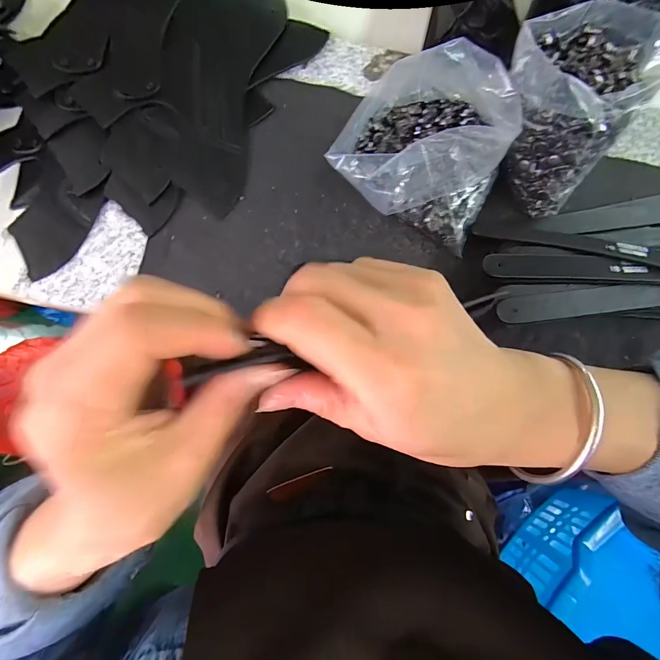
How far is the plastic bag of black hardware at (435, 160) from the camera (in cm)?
27.5
